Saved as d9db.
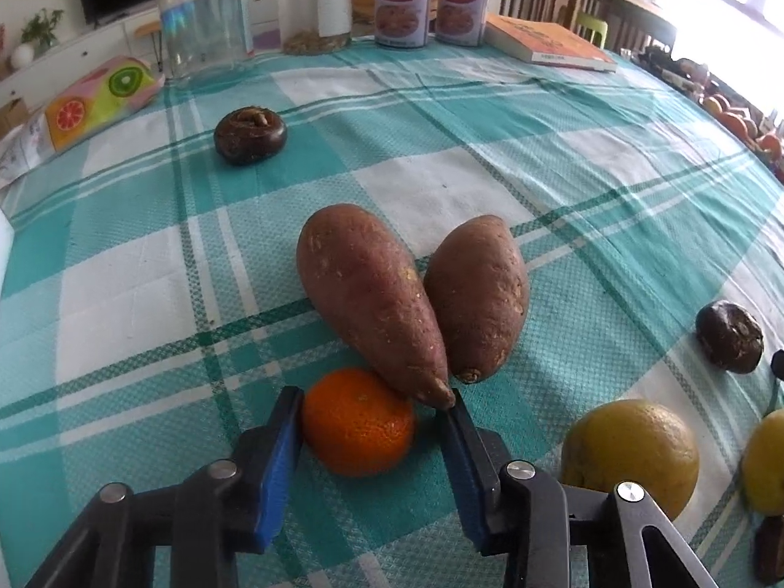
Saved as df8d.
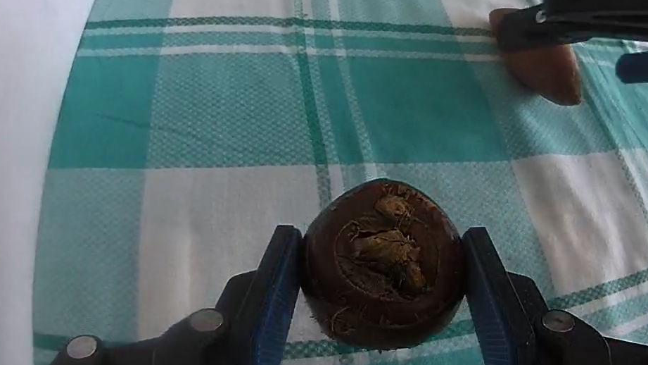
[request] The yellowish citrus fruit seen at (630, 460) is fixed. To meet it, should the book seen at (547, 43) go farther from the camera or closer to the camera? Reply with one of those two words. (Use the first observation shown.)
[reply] Closer
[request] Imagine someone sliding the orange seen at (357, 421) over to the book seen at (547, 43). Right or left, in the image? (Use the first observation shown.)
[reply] Right
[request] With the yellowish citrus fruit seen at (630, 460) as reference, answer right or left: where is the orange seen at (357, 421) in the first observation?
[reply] Left
